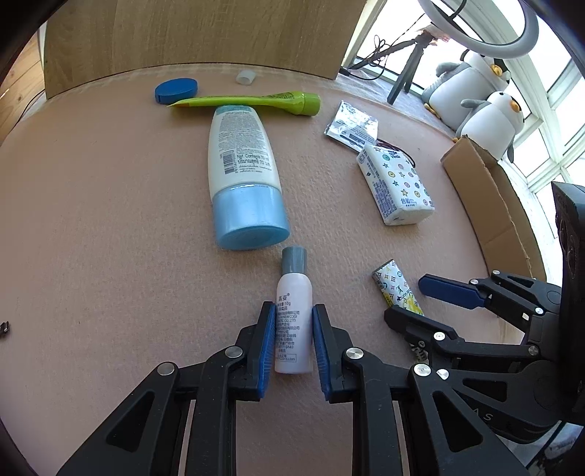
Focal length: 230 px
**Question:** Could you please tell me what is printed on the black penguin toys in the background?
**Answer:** The penguin toys are actually grey and white, not black, and no print is visible on them.

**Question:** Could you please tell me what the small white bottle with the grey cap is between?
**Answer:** The blue-padded gripper fingers

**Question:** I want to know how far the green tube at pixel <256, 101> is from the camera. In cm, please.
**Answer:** Roughly 17.8 cm from the viewpoint.

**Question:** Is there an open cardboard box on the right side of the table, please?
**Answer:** Yes, there is an open cardboard box on the right side of the table.

